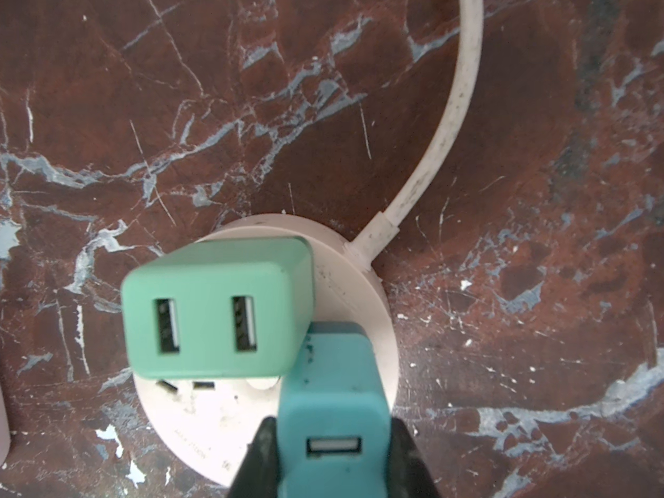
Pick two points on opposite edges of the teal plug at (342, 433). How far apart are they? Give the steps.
True size ≈ 2.4 cm
Edge pixels: (277, 433), (389, 433)
Size in the image = 389 − 277 = 112 px
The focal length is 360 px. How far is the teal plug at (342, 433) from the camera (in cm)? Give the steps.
Depth = focal length × true size ÷ size in the image = 360 × 2.4 ÷ 112 = 7.7 cm
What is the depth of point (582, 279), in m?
0.15
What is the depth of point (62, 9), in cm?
14.4
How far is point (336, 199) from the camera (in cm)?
14.9
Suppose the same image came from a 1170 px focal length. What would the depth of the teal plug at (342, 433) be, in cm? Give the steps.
Depth = focal length × true size ÷ size in the image = 1170 × 2.4 ÷ 112 = 25.1 cm
